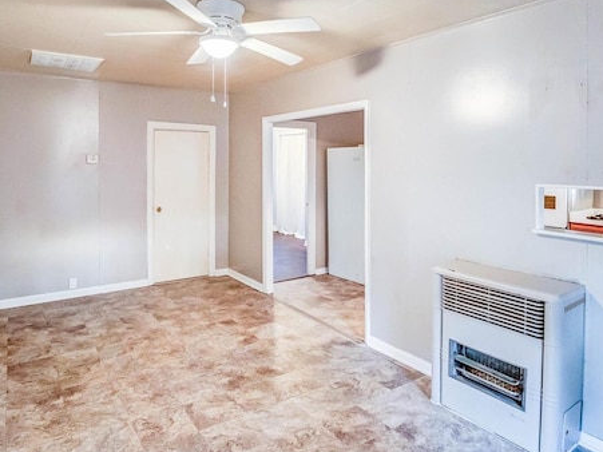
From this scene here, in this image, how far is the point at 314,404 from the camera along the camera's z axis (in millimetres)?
3012

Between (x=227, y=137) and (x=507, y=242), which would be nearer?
(x=507, y=242)

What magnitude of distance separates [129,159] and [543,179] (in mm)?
4626

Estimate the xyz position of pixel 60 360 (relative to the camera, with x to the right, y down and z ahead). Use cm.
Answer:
(-190, 106, 369)

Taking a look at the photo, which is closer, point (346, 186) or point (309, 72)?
point (309, 72)

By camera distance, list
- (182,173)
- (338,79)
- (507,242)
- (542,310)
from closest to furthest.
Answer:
(542,310) → (507,242) → (338,79) → (182,173)

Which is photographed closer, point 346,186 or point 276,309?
point 276,309

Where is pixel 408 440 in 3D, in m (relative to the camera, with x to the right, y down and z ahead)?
(0.61, 1.21, 2.61)

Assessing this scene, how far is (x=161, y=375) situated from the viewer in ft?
11.3

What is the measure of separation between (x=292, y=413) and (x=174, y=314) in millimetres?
2282

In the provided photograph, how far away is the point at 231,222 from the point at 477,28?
418 cm

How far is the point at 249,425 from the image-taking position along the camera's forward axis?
2.78 metres

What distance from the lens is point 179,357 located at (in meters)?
3.76

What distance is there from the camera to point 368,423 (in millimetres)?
2785

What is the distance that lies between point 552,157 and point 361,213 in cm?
366

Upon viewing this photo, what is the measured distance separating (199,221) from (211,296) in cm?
124

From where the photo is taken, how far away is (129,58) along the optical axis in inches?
164

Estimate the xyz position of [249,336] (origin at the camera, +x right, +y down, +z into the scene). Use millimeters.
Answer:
(-475, 1005, 4230)

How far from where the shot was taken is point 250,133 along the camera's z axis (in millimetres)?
5764

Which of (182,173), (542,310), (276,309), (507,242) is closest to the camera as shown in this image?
(542,310)

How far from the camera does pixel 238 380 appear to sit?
336 cm

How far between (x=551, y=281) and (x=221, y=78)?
3997 mm

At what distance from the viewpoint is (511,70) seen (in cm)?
280
